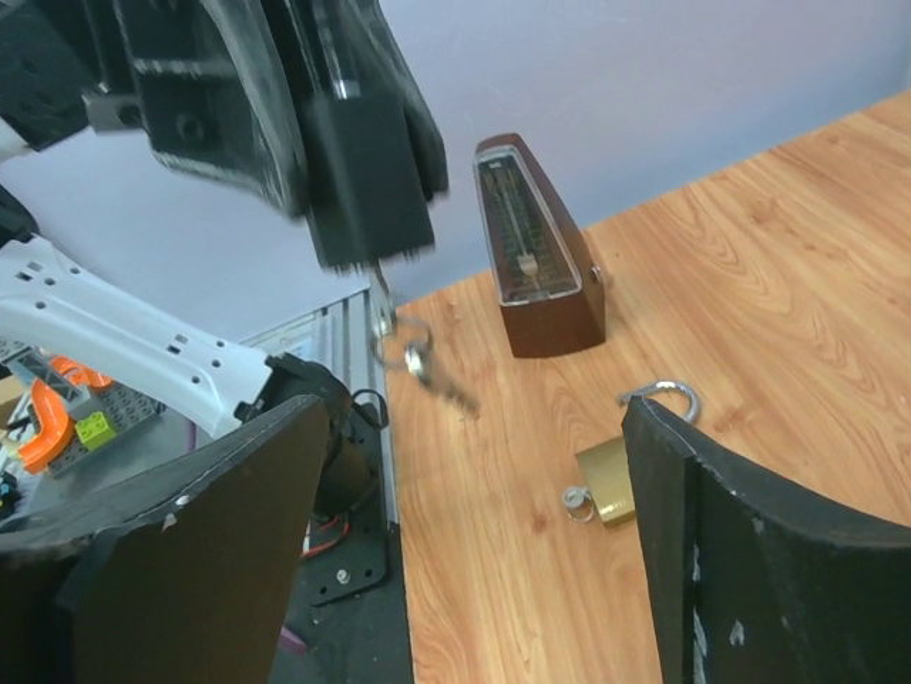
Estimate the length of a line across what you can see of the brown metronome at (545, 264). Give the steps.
Physical size ≈ 20.3 cm
Endpoints: (519, 135), (563, 353)
Size in pixels = √((563 − 519)² + (353 − 135)²) = 222 px
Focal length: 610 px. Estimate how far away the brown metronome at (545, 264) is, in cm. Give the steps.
Depth = focal length × physical size / size in pixels = 610 × 20.3 / 222 = 55.8 cm
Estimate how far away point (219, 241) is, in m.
0.706
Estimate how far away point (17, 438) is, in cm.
83.8
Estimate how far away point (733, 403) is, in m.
0.485
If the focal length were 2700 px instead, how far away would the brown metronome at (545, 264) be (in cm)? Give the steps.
Depth = focal length × physical size / size in pixels = 2700 × 20.3 / 222 = 246.9 cm
